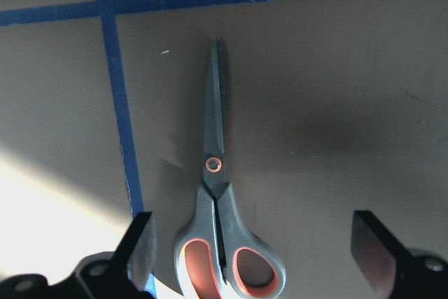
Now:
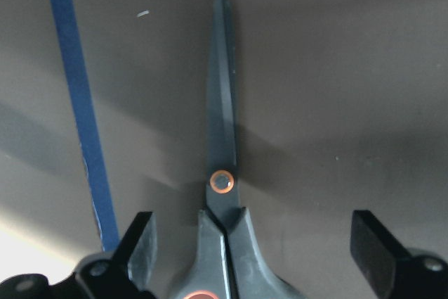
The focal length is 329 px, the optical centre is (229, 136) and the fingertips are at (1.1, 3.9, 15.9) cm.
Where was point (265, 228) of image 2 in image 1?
[243, 198]
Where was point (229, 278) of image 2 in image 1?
[216, 229]
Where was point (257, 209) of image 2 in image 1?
[237, 183]
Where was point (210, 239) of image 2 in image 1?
[204, 203]
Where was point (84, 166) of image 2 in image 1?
[121, 151]
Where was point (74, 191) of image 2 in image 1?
[112, 167]
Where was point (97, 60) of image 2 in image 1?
[133, 80]
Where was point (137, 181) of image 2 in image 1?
[156, 162]
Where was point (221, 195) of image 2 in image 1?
[213, 174]
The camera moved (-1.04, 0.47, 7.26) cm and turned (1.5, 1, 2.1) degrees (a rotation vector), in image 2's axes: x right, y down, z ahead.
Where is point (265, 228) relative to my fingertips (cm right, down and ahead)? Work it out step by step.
Same point in image 1: (243, 198)
Lens distortion: small
With the camera's turn undone = (243, 198) rotated by (-1.5, -1, -2.1) degrees = (240, 206)
Shift in x = 240 - 265 = -25 px
Pixels from centre = 240 - 229 = 11 px
Depth = (focal length * move right - pixels from centre * move ahead) / shift = (329 * (-1.04) - 11 * 7.26) / (-25) = (-342.16 - 79.86) / (-25) = -422.02 / (-25) = 16.9 cm
Right of the camera = (x - centre x) * depth / focal length = (265 - 229) * 16.9 / 329 = 1.8 cm
Down from the camera = (y - centre y) * depth / focal length = (228 - 136) * 16.9 / 329 = 4.7 cm
From the fingertips = (right, down, depth) - fingertips = (1.8, 4.7, 16.9) - (1.1, 3.9, 15.9) = (0.7, 0.8, 1.0) cm
Is that point where the fingertips would close? maybe
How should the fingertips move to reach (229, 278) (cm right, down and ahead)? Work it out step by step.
Same point in image 1: (216, 229)
Lens distortion: small
With the camera's turn undone = (216, 229) rotated by (-1.5, -1, -2.1) degrees = (214, 239)
Shift in y = 239 - 278 = -39 px
Pixels from centre = 239 - 136 = 103 px
Depth = (focal length * move down - pixels from centre * move ahead) / shift = (329 * 0.47 - 103 * 7.26) / (-39) = (154.63 - 747.78) / (-39) = -593.15 / (-39) = 15.2 cm
Right of the camera = (x - centre x) * depth / focal length = (229 - 229) * 15.2 / 329 = 0.0 cm
Down from the camera = (y - centre y) * depth / focal length = (278 - 136) * 15.2 / 329 = 6.6 cm
From the fingertips = (right, down, depth) - fingertips = (0.0, 6.6, 15.2) - (1.1, 3.9, 15.9) = (-1.1, 2.7, -0.7) cm
Is that point where the fingertips would close? no
